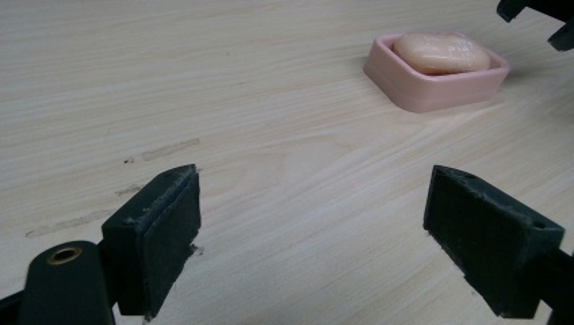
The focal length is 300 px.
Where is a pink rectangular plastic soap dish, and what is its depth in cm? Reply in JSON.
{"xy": [421, 92], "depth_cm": 25.8}
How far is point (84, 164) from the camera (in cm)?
19.0
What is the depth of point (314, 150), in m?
0.222
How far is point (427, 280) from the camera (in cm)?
16.5
